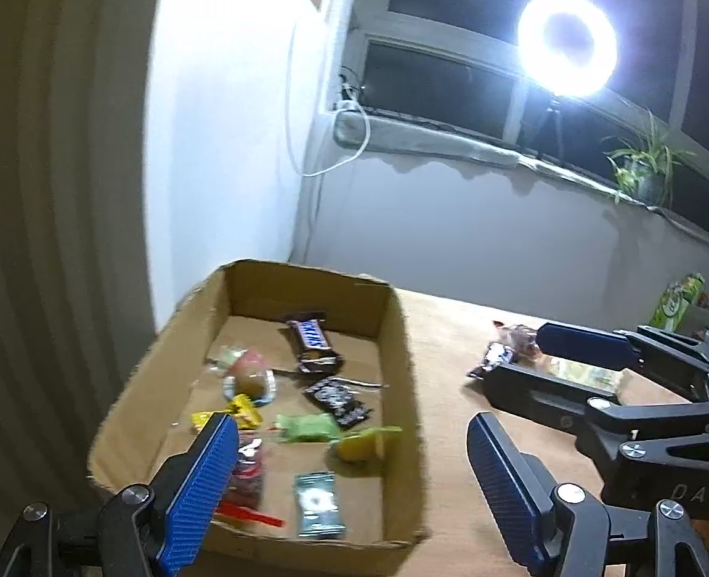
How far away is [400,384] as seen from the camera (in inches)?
10.31

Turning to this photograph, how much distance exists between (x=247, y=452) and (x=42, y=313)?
0.215 m

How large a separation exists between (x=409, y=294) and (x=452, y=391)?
0.572 ft

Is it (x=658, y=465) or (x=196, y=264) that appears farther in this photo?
(x=196, y=264)

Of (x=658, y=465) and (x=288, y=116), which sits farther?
(x=288, y=116)

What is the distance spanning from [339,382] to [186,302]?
5.40 inches

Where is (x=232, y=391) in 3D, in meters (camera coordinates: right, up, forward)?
(-0.095, -0.079, 0.277)

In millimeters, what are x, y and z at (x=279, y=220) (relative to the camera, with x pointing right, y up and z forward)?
(-131, 120, 656)

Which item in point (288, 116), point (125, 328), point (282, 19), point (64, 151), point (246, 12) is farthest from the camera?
point (288, 116)

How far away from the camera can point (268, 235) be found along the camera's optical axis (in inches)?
23.20

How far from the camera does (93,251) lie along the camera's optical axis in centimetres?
20.6

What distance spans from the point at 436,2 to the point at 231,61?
1.405 meters

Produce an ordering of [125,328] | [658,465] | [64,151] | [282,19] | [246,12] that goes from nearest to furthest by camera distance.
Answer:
[658,465] < [64,151] < [125,328] < [246,12] < [282,19]

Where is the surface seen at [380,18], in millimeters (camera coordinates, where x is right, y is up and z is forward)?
(104, 1091, 1245)

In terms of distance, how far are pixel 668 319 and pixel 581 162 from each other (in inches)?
21.89

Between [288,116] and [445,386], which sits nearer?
[445,386]

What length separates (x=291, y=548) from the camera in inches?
5.30

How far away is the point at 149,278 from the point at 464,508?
25.6 cm

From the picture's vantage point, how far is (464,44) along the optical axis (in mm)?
1274

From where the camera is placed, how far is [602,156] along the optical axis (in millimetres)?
848

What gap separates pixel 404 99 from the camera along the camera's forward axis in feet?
4.717

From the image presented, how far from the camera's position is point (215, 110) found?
275 mm

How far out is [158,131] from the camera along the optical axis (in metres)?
0.185
